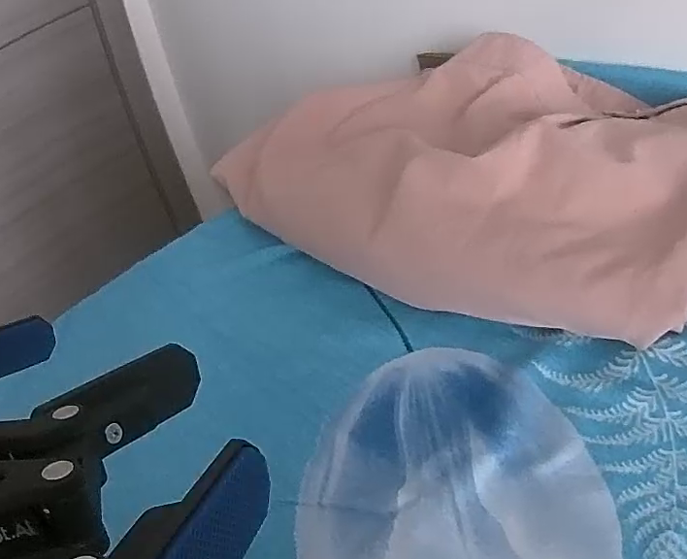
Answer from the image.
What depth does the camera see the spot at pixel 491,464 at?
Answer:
21.8 cm
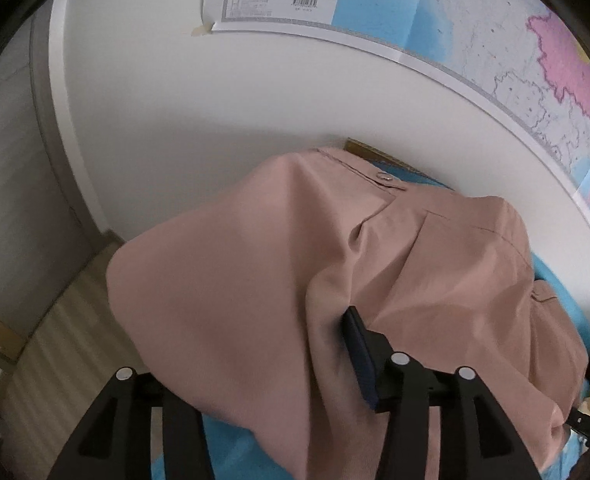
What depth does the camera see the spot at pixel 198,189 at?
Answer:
40.6 cm
